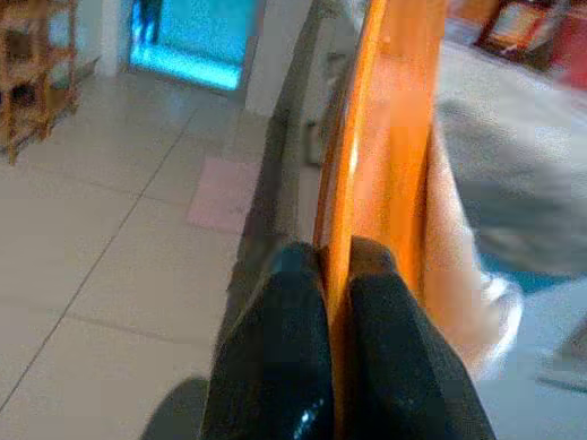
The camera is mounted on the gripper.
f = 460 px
The distance between the camera and point (484, 143) comes out to 0.280 metres.
Going straight from point (524, 1) to point (550, 265) covers 0.435 metres.
Comparing how far point (377, 275) and point (28, 357) are from the camera, the nearer is point (377, 275).
The range from the camera to point (10, 390) is 0.868 metres.
Going straight from point (377, 275) to point (484, 143) covers 0.237 metres.
The segment joining point (555, 166) and point (28, 357) has a length of 1.007 metres.
The picture puts point (550, 265) at a depth of 0.332 metres.
